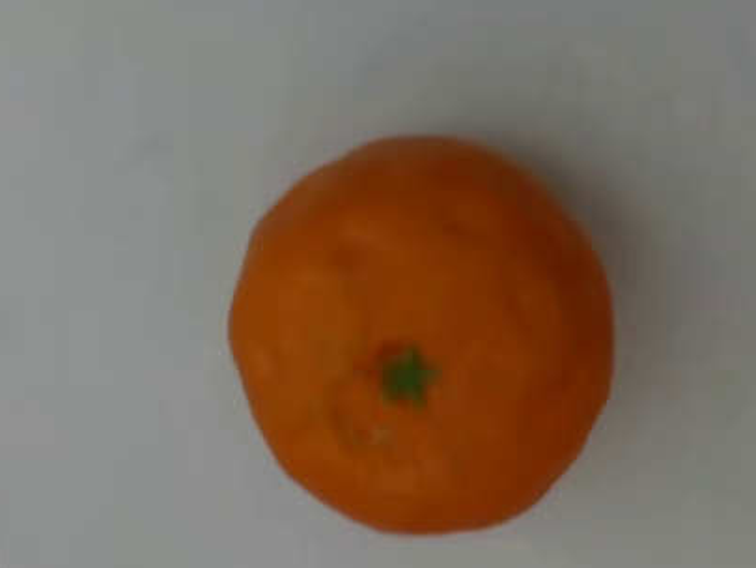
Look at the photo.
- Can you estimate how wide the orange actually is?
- 0.069 metres
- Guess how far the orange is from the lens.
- 0.188 metres
